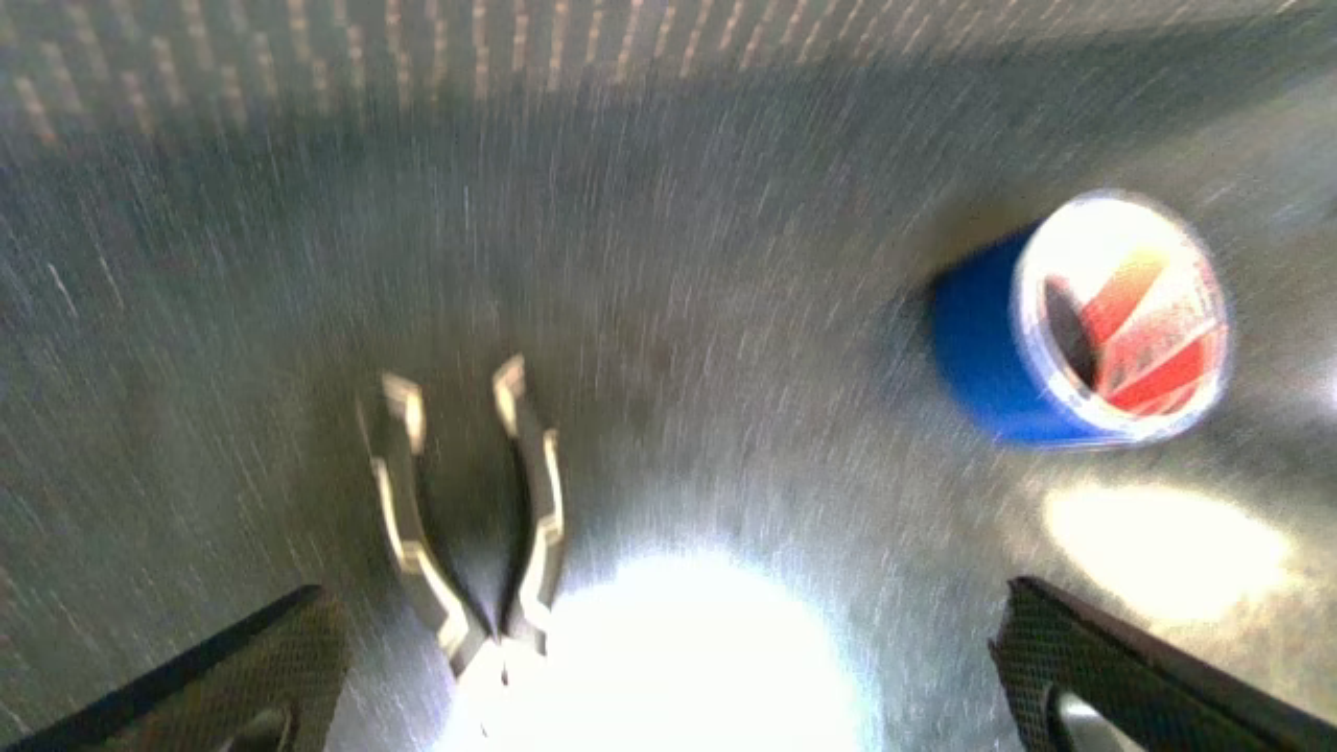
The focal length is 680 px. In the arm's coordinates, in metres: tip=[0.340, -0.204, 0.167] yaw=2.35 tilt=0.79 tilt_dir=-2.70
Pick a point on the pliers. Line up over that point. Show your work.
Pliers: pixel (537, 514)
Spot straight below the gripper: (543, 587)
Offset right in the picture: about -0.004 m
Offset up in the picture: about 0.024 m
Picture right, in the arm's axes = (cos(yaw), sin(yaw)) = (cos(2.35), sin(2.35)) = (-0.703, 0.711)
Picture up, in the arm's axes = (-sin(yaw), cos(yaw)) = (-0.711, -0.703)
Move = offset right * picture right + offset up * picture up = -0.004 * (-0.703, 0.711) + 0.024 * (-0.711, -0.703) = (-0.014, -0.020) m
Goal = tip + move = (0.340, -0.204) + (-0.014, -0.020) = (0.326, -0.224) m
Distance to move = sqrt((-0.014)^2 + (-0.020)^2) = 0.024 m
Lined up before moving (within 0.02 m)? 0.024 >= 0.02, so no
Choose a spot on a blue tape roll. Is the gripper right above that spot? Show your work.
Blue tape roll: pixel (1076, 314)
Spot straight below the gripper: (543, 587)
Offset right in the picture: about 0.248 m
Offset up in the picture: about 0.130 m
Picture right, in the arm's axes = (cos(yaw), sin(yaw)) = (cos(2.35), sin(2.35)) = (-0.703, 0.711)
Picture up, in the arm's axes = (-sin(yaw), cos(yaw)) = (-0.711, -0.703)
Move = offset right * picture right + offset up * picture up = 0.248 * (-0.703, 0.711) + 0.130 * (-0.711, -0.703) = (-0.267, 0.085) m
Goal = tip + move = (0.340, -0.204) + (-0.267, 0.085) = (0.073, -0.119) m
Distance to move = sqrt((-0.267)^2 + 0.085^2) = 0.280 m
Lined up (within 0.02 m)? 0.280 >= 0.02, so no
